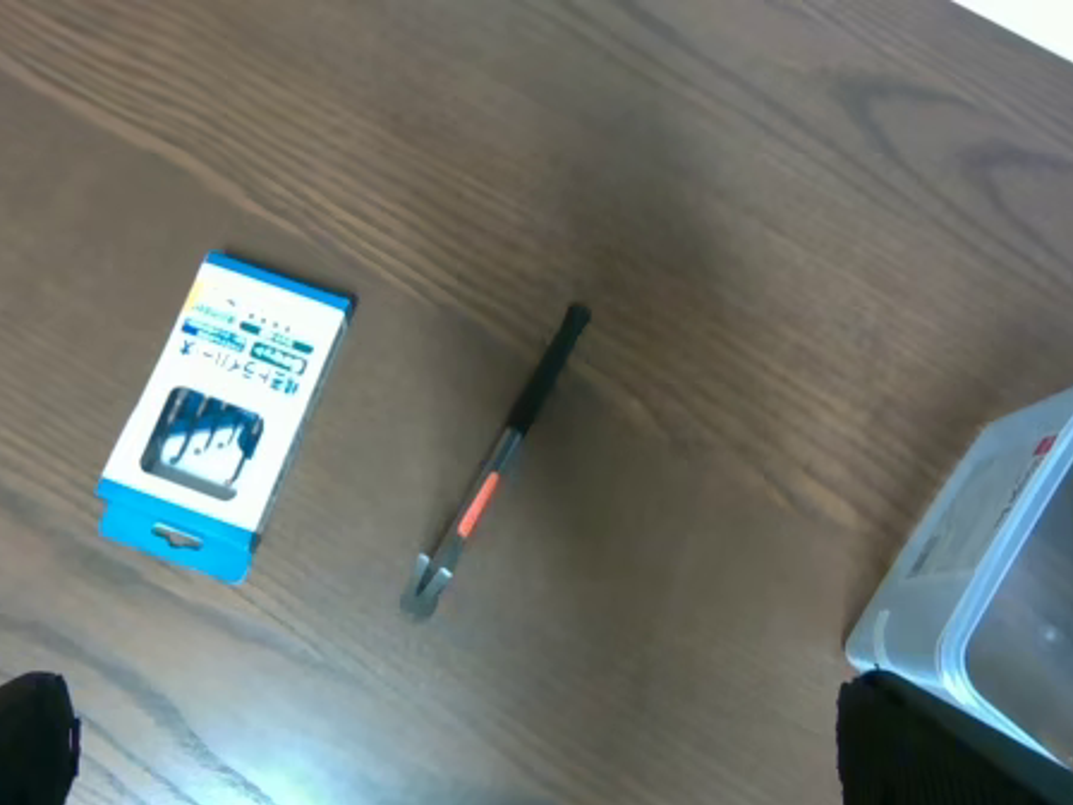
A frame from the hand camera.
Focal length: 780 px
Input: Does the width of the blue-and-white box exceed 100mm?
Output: No.
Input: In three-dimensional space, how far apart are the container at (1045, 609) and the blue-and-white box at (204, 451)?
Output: Looks like 441mm.
